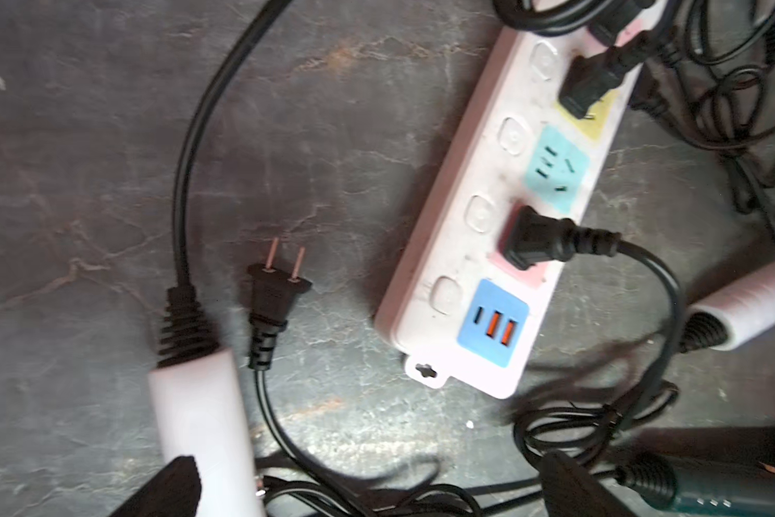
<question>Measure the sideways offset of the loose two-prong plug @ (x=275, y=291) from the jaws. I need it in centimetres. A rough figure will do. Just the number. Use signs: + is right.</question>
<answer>-4</answer>
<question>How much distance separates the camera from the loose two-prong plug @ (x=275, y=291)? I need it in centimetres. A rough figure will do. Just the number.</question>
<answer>16</answer>
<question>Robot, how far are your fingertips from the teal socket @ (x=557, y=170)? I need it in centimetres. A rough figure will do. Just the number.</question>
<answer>17</answer>
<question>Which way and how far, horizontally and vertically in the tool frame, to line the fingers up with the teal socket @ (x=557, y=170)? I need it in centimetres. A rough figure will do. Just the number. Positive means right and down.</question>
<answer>[10, -5]</answer>
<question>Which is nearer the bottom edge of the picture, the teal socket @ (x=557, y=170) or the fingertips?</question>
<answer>the fingertips</answer>
